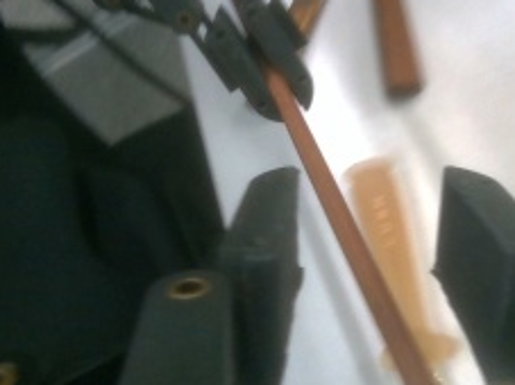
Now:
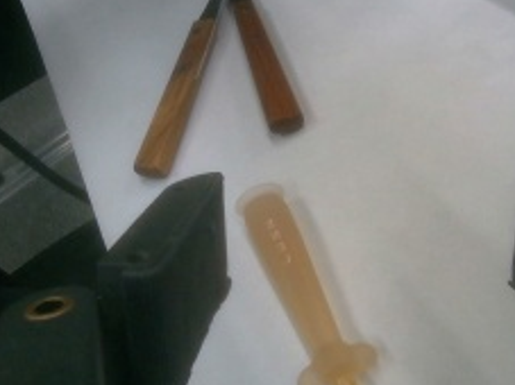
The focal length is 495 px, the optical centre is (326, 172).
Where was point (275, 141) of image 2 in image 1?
[390, 103]
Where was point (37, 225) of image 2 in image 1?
[121, 77]
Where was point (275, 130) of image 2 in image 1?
[391, 93]
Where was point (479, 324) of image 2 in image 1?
out of view
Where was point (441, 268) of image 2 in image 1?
out of view
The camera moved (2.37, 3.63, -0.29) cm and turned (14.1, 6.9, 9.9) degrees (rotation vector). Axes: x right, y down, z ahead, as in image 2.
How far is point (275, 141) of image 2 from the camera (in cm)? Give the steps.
Match in image 1: (390, 103)
Lens distortion: small
With the camera's turn undone = (390, 103) rotated by (-14.1, -6.9, -9.9) degrees = (328, 220)
Disparity in y = 220 − 141 = 79 px
Pixels from centre = 220 − 172 = 48 px
Depth = (focal length × move down − pixels from centre × move ahead) / disparity = (495 × 3.63 − 48 × (-0.29)) / 79 = (1796.85 − (-13.92)) / 79 = 1810.77 / 79 = 22.9 cm
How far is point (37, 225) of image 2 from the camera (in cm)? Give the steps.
Match in image 1: (121, 77)
Lens distortion: small
With the camera's turn undone = (121, 77) rotated by (-14.1, -6.9, -9.9) degrees = (46, 241)
Disparity in y = 241 − 225 = 16 px
Pixels from centre = 241 − 172 = 69 px
Depth = (focal length × move down − pixels from centre × move ahead) / disparity = (495 × 3.63 − 69 × (-0.29)) / 16 = (1796.85 − (-20.01)) / 16 = 1816.86 / 16 = 113.6 cm
